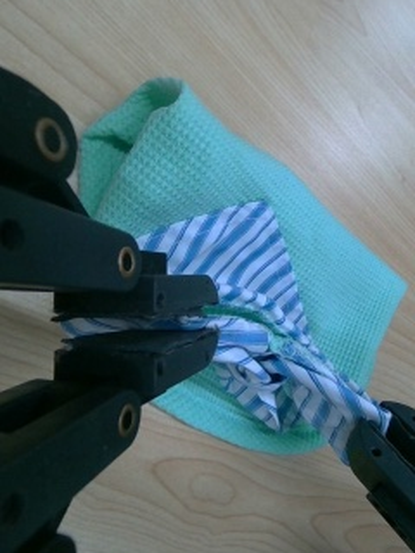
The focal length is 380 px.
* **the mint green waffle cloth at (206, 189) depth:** 139 mm.
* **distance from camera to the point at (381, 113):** 241 mm.
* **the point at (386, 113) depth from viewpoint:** 244 mm.
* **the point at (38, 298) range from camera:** 137 mm.
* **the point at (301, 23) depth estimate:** 211 mm.
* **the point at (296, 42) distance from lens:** 208 mm.
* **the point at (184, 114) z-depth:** 118 mm.
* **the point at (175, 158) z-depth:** 134 mm.
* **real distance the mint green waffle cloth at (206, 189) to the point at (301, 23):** 143 mm.
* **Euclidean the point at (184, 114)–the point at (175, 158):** 19 mm.
